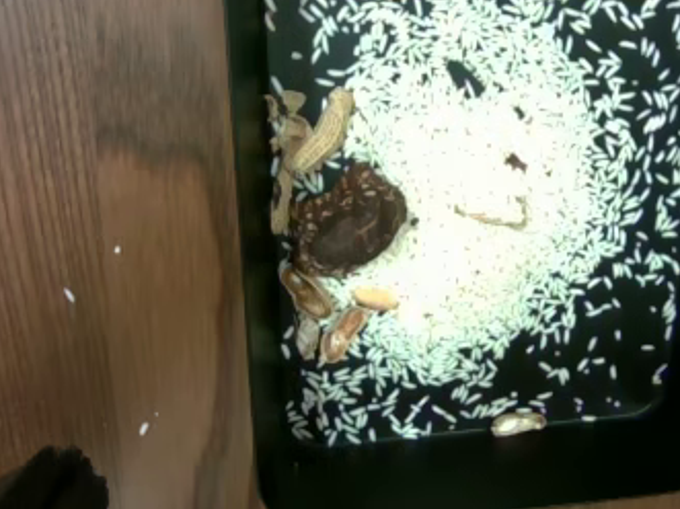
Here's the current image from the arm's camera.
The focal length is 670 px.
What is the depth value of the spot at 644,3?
9.1 in.
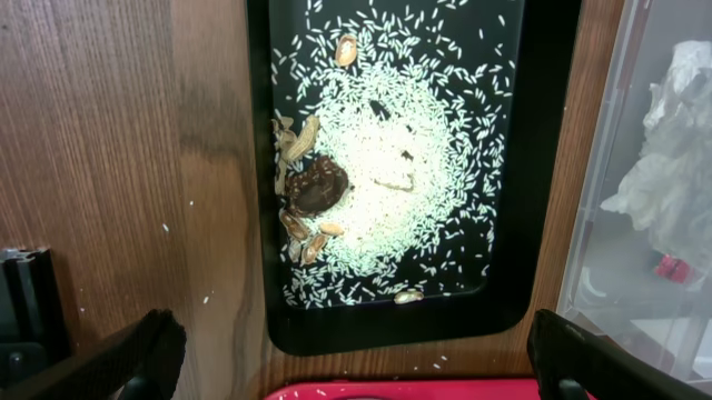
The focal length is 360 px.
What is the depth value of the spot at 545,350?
3.4 in.
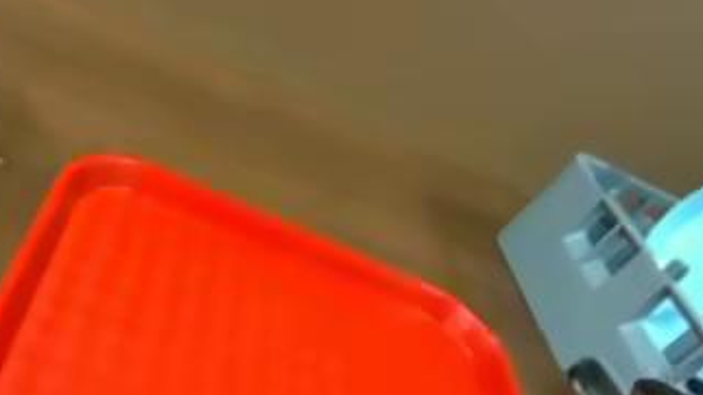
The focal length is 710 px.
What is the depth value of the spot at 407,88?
26.1 in.
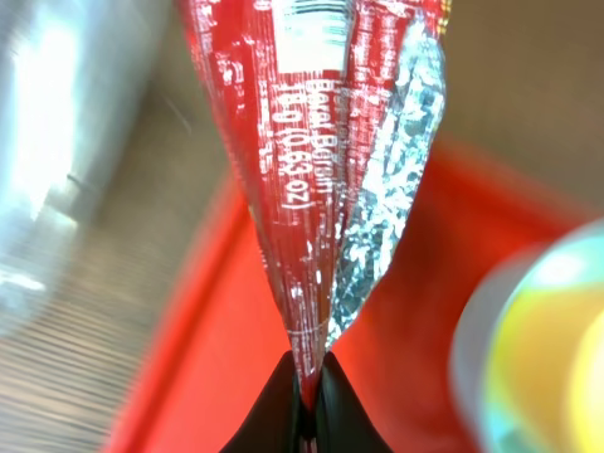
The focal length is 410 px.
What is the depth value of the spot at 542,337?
4.8 in.
